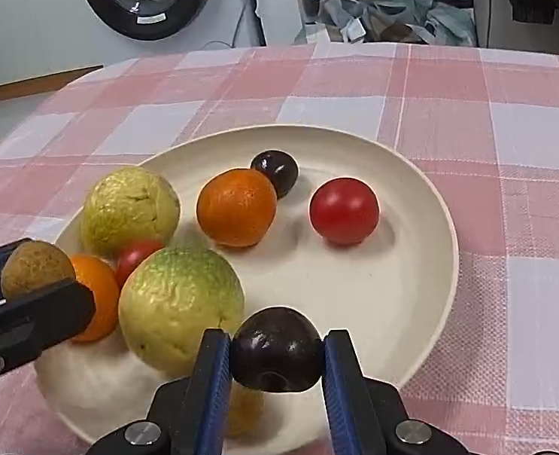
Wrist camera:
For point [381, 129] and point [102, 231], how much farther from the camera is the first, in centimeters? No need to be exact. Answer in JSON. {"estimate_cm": 8}
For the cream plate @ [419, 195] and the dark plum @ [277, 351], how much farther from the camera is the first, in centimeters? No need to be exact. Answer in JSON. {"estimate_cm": 9}
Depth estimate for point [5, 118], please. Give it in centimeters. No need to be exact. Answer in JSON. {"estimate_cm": 193}
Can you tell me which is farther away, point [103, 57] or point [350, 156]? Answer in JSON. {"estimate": "point [103, 57]"}
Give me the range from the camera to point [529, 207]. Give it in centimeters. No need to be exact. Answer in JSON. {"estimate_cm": 21}
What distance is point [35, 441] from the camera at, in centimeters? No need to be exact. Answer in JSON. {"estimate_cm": 17}
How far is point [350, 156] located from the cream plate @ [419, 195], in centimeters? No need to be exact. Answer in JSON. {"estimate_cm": 5}
